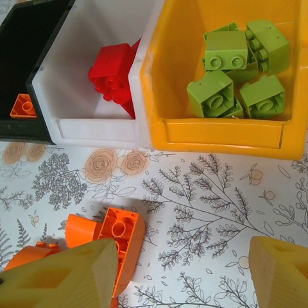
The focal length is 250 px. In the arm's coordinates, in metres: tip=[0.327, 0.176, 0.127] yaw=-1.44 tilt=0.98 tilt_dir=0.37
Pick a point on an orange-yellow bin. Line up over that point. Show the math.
Orange-yellow bin: at (222, 139)
Where the gripper would land: (233, 269)
Error right in the picture ~ 0.010 m (measured in the arm's xy plane; from this camera angle, the point appears left of the landing spot)
Error up in the picture ~ 0.089 m
Picture right, in the arm's axes = (cos(yaw), sin(yaw)) = (cos(-1.44), sin(-1.44)) = (0.130, -0.991)
Picture up, in the arm's axes = (-sin(yaw), cos(yaw)) = (0.991, 0.130)
Move = error right * picture right + error up * picture up = 0.010 * (0.130, -0.991) + 0.089 * (0.991, 0.130) = (0.089, 0.002) m
New position = tip + move = (0.327, 0.176) + (0.089, 0.002) = (0.416, 0.178) m
Length of the move = sqrt(0.089**2 + 0.002**2) = 0.089 m
Lined up to begin with (within 0.02 m)? 0.089 >= 0.02, so no
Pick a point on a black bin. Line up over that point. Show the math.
Black bin: at (5, 70)
Where the gripper would land: (233, 269)
Error right in the picture ~ -0.252 m
Error up in the picture ~ 0.238 m
Picture right, in the arm's axes = (cos(yaw), sin(yaw)) = (cos(-1.44), sin(-1.44)) = (0.130, -0.991)
Picture up, in the arm's axes = (-sin(yaw), cos(yaw)) = (0.991, 0.130)
Move = error right * picture right + error up * picture up = -0.252 * (0.130, -0.991) + 0.238 * (0.991, 0.130) = (0.203, 0.281) m
New position = tip + move = (0.327, 0.176) + (0.203, 0.281) = (0.530, 0.457) m
Length of the move = sqrt(0.203**2 + 0.281**2) = 0.347 m
Lined up to begin with (within 0.02 m)? 0.347 >= 0.02, so no
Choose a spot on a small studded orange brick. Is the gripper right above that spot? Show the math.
Small studded orange brick: at (22, 105)
Where the gripper would land: (233, 269)
Error right in the picture ~ -0.224 m
Error up in the picture ~ 0.186 m
Picture right, in the arm's axes = (cos(yaw), sin(yaw)) = (cos(-1.44), sin(-1.44)) = (0.130, -0.991)
Picture up, in the arm's axes = (-sin(yaw), cos(yaw)) = (0.991, 0.130)
Move = error right * picture right + error up * picture up = -0.224 * (0.130, -0.991) + 0.186 * (0.991, 0.130) = (0.155, 0.246) m
New position = tip + move = (0.327, 0.176) + (0.155, 0.246) = (0.482, 0.422) m
Length of the move = sqrt(0.155**2 + 0.246**2) = 0.291 m
Lined up (within 0.02 m)? 0.291 >= 0.02, so no
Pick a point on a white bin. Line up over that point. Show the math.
White bin: at (95, 128)
Where the gripper would land: (233, 269)
Error right in the picture ~ -0.108 m
Error up in the picture ~ 0.123 m
Picture right, in the arm's axes = (cos(yaw), sin(yaw)) = (cos(-1.44), sin(-1.44)) = (0.130, -0.991)
Picture up, in the arm's axes = (-sin(yaw), cos(yaw)) = (0.991, 0.130)
Move = error right * picture right + error up * picture up = -0.108 * (0.130, -0.991) + 0.123 * (0.991, 0.130) = (0.108, 0.123) m
New position = tip + move = (0.327, 0.176) + (0.108, 0.123) = (0.435, 0.299) m
Length of the move = sqrt(0.108**2 + 0.123**2) = 0.164 m
Lined up to begin with (within 0.02 m)? 0.164 >= 0.02, so no
